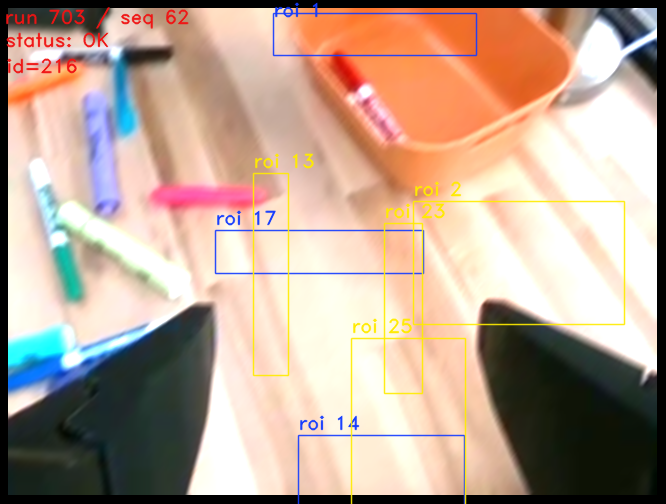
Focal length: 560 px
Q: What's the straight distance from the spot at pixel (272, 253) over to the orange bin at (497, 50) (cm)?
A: 23.9
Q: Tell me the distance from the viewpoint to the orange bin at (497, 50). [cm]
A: 44.2
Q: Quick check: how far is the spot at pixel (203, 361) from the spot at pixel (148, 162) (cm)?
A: 38.9
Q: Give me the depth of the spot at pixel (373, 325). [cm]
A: 38.3
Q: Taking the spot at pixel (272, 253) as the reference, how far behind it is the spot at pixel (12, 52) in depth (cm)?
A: 10.5
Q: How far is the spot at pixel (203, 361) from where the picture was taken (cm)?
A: 9.5
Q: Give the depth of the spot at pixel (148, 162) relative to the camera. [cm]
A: 44.9
